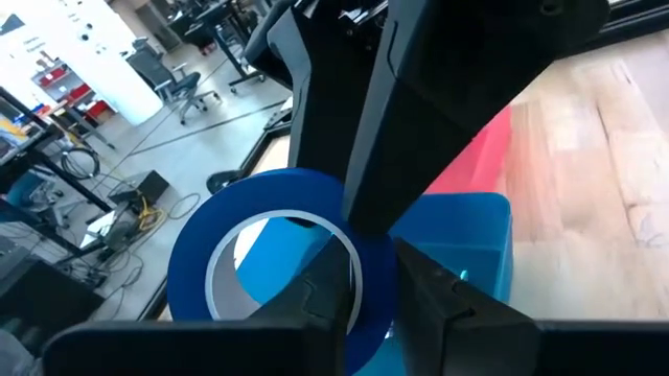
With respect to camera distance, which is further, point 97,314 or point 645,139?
point 97,314

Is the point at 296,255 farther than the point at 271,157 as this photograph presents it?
No

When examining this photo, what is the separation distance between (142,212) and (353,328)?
3.865m

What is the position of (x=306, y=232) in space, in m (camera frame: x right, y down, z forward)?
(-0.039, 0.053, 0.434)

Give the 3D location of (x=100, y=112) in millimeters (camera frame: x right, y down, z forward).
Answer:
(-3742, -1250, 5303)

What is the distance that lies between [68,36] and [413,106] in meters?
5.972

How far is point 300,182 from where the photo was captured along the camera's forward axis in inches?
3.58

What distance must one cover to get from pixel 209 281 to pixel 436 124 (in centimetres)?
7.3

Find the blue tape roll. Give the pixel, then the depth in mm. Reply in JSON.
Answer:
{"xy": [278, 265], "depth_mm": 396}

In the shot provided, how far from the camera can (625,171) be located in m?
0.305

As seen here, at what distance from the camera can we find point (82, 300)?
264.7cm

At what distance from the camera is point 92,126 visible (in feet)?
16.813

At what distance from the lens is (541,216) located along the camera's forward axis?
1.022 ft

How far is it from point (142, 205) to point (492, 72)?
3939 millimetres

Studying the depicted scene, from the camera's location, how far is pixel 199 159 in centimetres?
379.7

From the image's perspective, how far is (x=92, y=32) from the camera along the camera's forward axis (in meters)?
4.579

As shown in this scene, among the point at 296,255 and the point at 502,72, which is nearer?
the point at 502,72

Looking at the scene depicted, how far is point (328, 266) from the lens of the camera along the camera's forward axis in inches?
3.21
